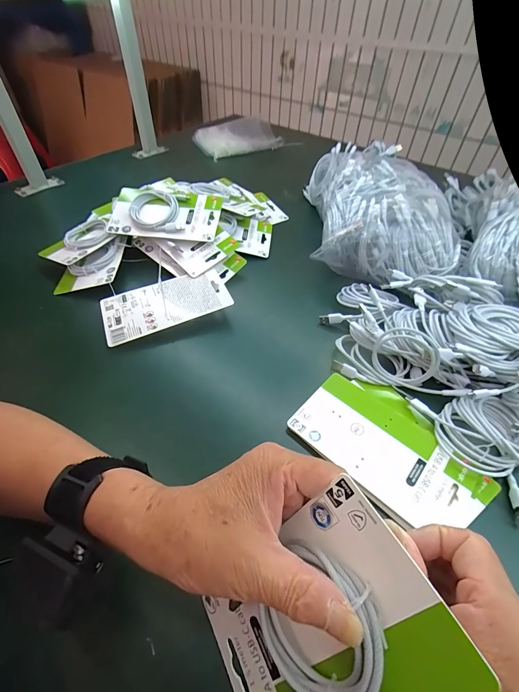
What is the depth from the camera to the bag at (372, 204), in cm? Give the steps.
Edge pixels: (311, 254), (460, 254)
Real size across the line of sight: about 27.2 cm
Size in pixels = 460 - 311 = 149 px
Focal length: about 320 px
Distance = focal length * real size / size in pixels = 320 * 27.2 / 149 = 58.4 cm
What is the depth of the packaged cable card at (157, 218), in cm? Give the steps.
Edge pixels: (112, 210), (219, 219)
Real size across the line of sight: about 18.7 cm
Size in pixels = sqrt((219 - 112)^2 + (219 - 210)^2) = 107 px
Distance = focal length * real size / size in pixels = 320 * 18.7 / 107 = 55.9 cm
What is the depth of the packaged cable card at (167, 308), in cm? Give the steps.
Edge pixels: (103, 324), (224, 284)
Real size across the line of sight: about 18.9 cm
Size in pixels = sqrt((224 - 103)^2 + (324 - 284)^2) = 127 px
Distance = focal length * real size / size in pixels = 320 * 18.9 / 127 = 47.6 cm
